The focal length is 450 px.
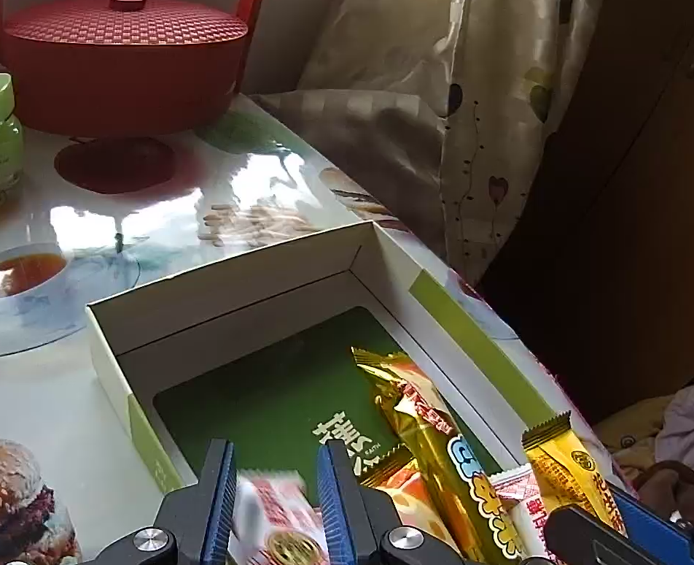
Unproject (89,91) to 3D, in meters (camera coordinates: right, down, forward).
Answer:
(-0.166, -0.137, 0.248)

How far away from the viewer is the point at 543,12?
47.9 cm

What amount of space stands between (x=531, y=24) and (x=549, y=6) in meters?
0.041

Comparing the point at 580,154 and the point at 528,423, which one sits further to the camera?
the point at 580,154

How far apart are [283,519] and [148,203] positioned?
199 millimetres

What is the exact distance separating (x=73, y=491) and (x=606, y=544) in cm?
17.6

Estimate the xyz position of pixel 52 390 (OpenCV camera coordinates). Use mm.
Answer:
(-112, 39, 141)

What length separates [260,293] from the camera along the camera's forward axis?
0.655ft

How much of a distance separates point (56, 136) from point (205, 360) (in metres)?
0.220

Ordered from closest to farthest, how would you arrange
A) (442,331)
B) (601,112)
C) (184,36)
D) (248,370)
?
(248,370) → (442,331) → (184,36) → (601,112)

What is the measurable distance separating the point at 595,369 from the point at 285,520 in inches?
36.74

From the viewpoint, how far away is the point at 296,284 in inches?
8.48

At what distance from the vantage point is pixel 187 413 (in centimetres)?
15.5

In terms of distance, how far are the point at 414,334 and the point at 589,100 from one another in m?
0.661

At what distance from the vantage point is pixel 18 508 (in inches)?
4.14

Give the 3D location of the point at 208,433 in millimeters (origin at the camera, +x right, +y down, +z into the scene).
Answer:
(-50, 56, 153)

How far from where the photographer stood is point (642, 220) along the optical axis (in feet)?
2.318

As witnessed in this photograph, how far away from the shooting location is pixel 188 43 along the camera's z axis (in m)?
0.266

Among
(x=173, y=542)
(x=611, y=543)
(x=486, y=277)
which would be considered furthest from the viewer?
(x=486, y=277)

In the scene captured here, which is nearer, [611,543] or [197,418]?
[611,543]

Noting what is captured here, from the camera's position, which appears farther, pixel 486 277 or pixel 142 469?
pixel 486 277

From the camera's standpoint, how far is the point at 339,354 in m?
0.205

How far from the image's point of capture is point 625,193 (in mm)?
717
